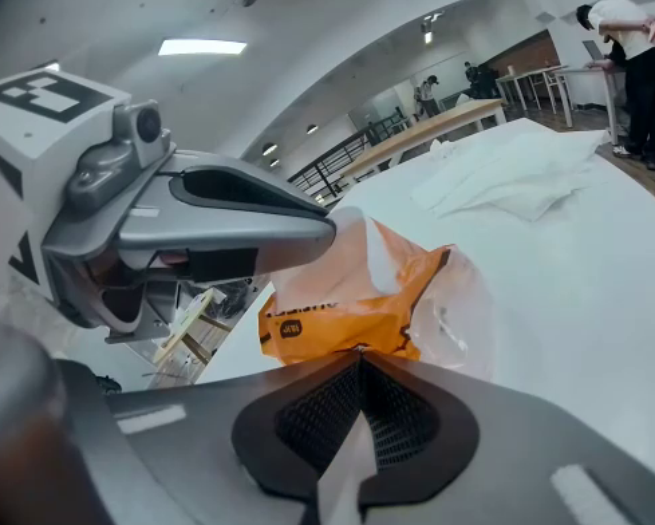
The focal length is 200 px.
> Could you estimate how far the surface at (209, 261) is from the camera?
It's about 0.078 meters away.
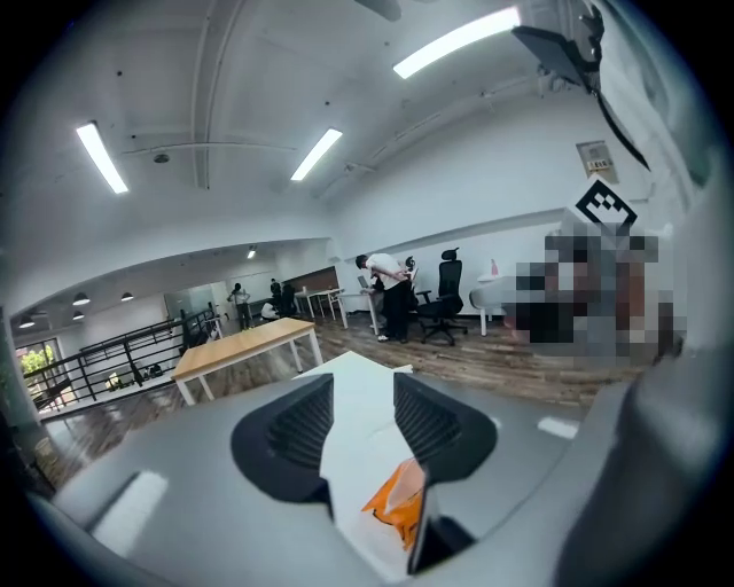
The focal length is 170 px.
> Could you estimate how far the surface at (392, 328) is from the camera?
It's about 2.139 meters away.
